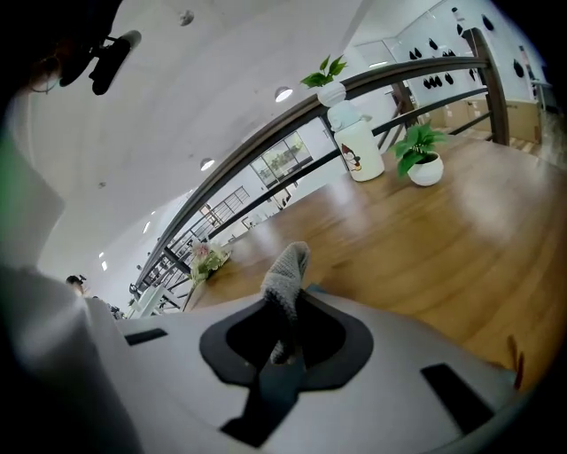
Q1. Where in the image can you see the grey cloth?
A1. <285, 267>

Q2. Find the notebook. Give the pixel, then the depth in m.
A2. Notebook not found.

